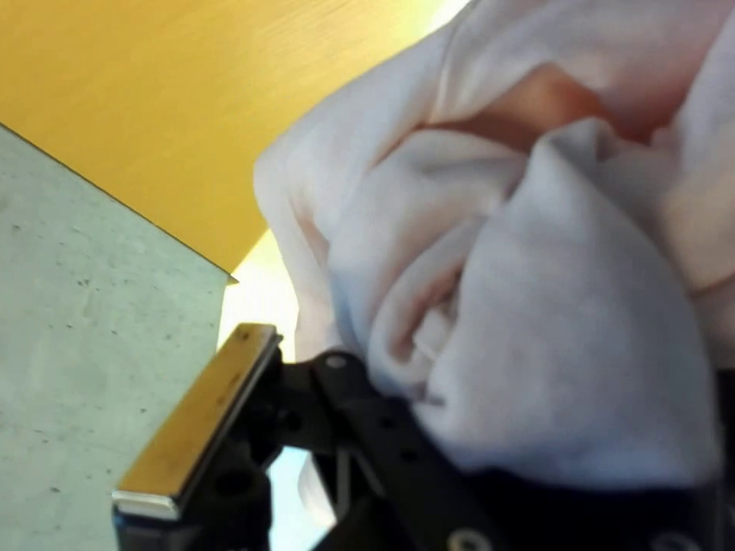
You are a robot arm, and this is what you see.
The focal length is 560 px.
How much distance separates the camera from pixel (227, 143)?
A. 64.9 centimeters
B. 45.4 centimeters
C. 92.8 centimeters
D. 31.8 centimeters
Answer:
A. 64.9 centimeters
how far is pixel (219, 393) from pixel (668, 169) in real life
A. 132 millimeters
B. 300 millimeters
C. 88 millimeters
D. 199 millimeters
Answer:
C. 88 millimeters
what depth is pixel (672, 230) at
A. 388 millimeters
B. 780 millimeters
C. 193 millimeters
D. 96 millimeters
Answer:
D. 96 millimeters
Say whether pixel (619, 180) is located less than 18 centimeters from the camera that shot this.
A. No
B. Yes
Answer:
B. Yes
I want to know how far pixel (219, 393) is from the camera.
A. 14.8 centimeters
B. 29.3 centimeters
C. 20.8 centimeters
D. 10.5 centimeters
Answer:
D. 10.5 centimeters
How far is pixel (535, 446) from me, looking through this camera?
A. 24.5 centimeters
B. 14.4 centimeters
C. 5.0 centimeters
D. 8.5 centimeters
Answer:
D. 8.5 centimeters
